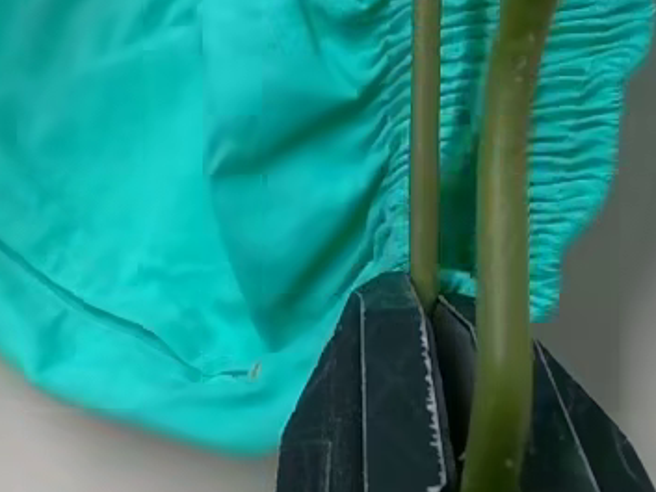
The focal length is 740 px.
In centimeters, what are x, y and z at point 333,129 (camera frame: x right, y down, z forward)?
(0.1, -1.9, 11.9)

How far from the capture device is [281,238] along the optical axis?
0.405ft

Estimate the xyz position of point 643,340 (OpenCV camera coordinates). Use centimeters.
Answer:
(5.8, 1.8, 13.3)

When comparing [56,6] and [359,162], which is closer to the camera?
[359,162]

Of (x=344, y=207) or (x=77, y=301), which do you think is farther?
(x=77, y=301)

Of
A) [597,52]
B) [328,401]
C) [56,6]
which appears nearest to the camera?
[328,401]

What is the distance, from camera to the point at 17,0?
8.88 inches

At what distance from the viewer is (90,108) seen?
206mm

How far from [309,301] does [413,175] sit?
0.120 feet

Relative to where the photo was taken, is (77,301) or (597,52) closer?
(597,52)

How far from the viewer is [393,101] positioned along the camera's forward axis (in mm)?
112

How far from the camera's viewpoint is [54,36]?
0.22 metres

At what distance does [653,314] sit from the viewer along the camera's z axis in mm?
135

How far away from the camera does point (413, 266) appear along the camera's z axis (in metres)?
0.09

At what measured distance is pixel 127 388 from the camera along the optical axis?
0.504ft

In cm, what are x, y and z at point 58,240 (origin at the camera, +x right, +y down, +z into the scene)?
(-6.8, -0.1, 19.1)

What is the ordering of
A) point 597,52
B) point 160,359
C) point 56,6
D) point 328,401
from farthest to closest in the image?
point 56,6
point 160,359
point 597,52
point 328,401

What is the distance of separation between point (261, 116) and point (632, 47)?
5.7cm

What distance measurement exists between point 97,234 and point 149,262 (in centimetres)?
3.5

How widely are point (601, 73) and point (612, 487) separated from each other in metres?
0.06

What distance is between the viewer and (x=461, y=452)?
0.207 feet

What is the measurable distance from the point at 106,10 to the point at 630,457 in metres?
0.20
